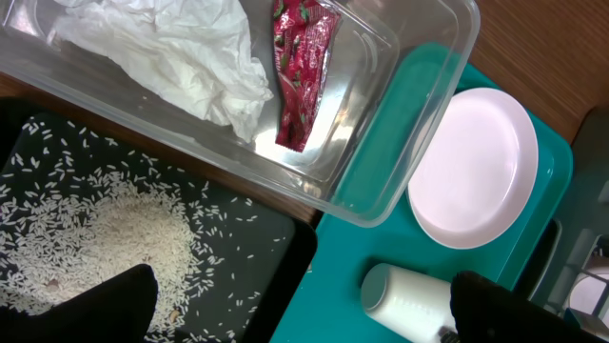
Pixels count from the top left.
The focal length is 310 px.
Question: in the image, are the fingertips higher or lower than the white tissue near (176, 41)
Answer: Lower

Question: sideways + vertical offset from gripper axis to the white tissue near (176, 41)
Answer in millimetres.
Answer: Left by 97mm and up by 59mm

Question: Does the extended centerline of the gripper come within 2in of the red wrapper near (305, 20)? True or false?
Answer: False

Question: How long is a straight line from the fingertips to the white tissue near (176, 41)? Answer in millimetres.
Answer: About 213mm

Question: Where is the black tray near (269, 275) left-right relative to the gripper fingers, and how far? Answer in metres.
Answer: Left by 0.037m

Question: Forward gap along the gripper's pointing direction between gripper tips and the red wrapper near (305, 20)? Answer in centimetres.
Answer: About 21.5cm

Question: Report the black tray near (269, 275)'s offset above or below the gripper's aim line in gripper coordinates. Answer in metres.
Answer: Down by 0.167m

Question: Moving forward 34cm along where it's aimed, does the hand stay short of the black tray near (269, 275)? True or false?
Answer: False

